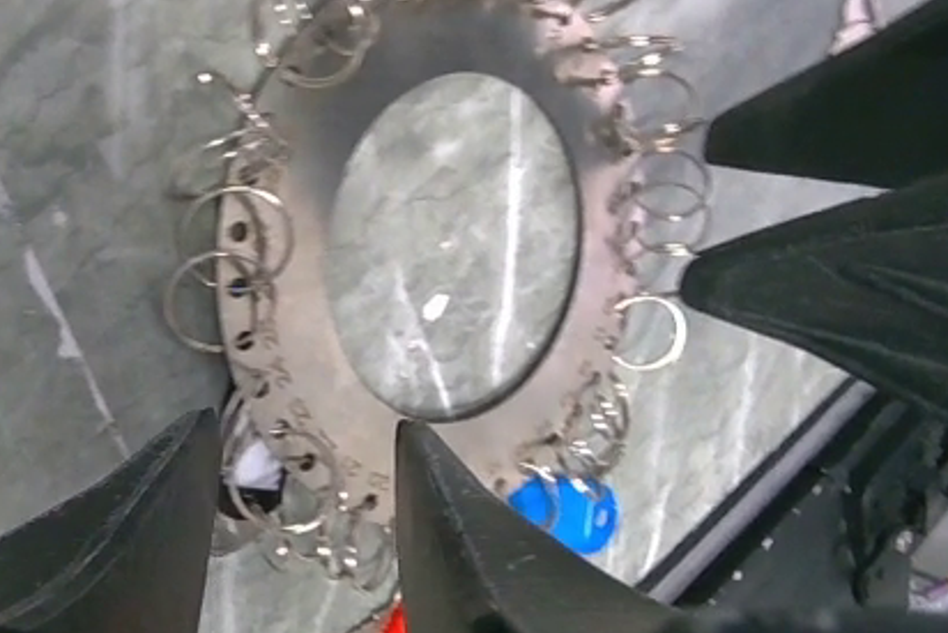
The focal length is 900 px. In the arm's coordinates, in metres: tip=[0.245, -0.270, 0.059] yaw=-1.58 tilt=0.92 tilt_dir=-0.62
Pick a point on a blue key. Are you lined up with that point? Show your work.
Blue key: at (562, 512)
Going straight down, the gripper lands at: (175, 381)
Gap right in the image ≈ 0.119 m
Gap up in the image ≈ -0.053 m
Image right, in the arm's axes = (cos(yaw), sin(yaw)) = (cos(-1.58), sin(-1.58)) = (-0.009, -1.000)
Image up, in the arm's axes = (-sin(yaw), cos(yaw)) = (1.000, -0.009)
Move = gap right × image right + gap up × image up = 0.119 × (-0.009, -1.000) + (-0.053) × (1.000, -0.009) = (-0.054, -0.119) m
New position = tip + move = (0.245, -0.270) + (-0.054, -0.119) = (0.191, -0.389) m
Distance to move = √((-0.054)² + (-0.119)²) = 0.131 m
Lined up (within 0.02 m)? 0.131 ≥ 0.02, so no
